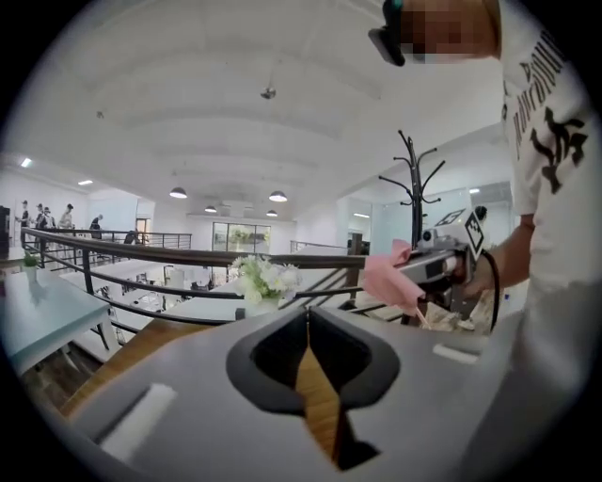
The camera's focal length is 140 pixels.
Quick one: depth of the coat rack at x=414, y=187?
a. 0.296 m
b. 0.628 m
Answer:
b
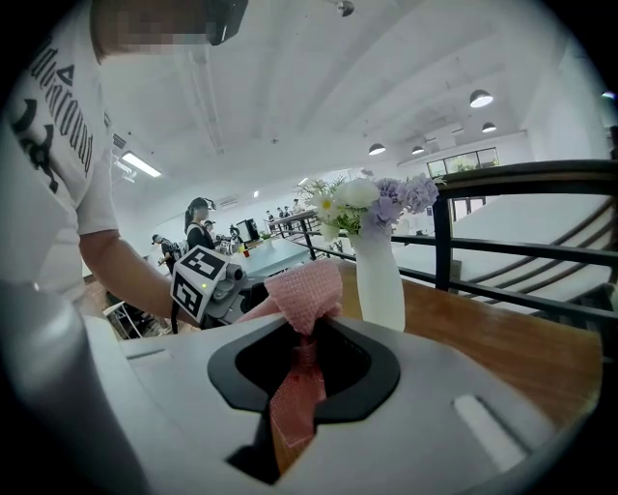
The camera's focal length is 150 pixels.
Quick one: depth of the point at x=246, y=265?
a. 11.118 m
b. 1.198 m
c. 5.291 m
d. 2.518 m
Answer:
b
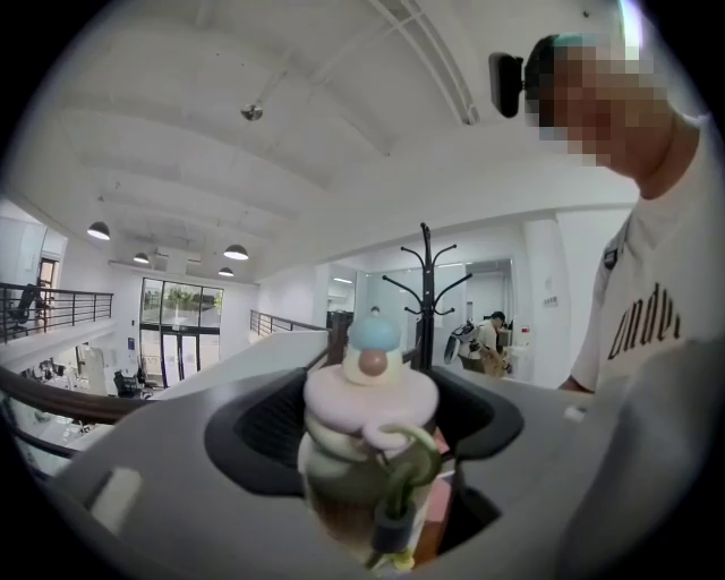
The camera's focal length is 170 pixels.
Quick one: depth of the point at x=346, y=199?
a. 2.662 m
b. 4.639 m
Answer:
a
